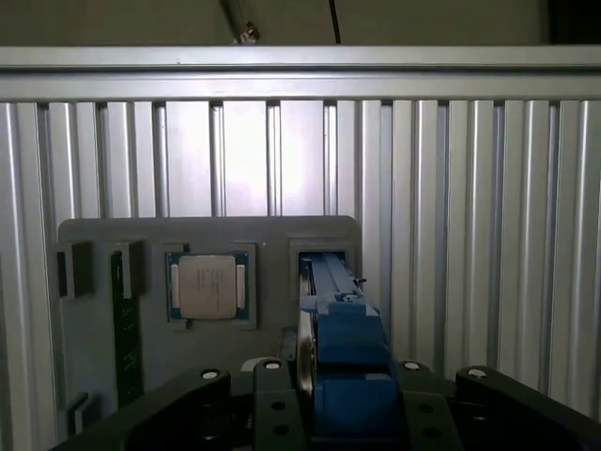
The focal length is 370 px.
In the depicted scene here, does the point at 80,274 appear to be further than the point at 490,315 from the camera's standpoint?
No

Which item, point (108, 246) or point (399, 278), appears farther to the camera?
point (399, 278)

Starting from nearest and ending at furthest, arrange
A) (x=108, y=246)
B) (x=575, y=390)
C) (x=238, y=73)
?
(x=108, y=246)
(x=238, y=73)
(x=575, y=390)

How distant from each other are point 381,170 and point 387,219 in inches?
1.37

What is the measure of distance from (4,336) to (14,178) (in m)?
0.113

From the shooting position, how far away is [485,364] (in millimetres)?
273

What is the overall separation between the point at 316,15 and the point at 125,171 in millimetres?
830

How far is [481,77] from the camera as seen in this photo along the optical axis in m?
0.259

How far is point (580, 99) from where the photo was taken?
263 millimetres

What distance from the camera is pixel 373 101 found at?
0.844 ft

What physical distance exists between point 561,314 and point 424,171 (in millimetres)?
149

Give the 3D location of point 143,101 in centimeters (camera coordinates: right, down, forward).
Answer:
(-10.9, -8.9, 25.3)

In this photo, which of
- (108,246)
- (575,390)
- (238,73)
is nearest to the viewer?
(108,246)

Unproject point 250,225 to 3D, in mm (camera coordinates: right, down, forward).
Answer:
(-35, -3, 253)

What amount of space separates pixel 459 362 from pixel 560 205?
0.136 meters

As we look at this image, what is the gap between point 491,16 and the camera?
38.98 inches

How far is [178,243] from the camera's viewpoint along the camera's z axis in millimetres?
248

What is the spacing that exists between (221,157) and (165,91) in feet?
0.189

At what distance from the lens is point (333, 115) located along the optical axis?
258 millimetres

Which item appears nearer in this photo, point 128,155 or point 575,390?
point 128,155

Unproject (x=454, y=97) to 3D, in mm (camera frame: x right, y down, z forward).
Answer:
(108, -94, 259)

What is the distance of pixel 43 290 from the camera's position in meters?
0.261

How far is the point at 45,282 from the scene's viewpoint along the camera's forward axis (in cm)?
26.1
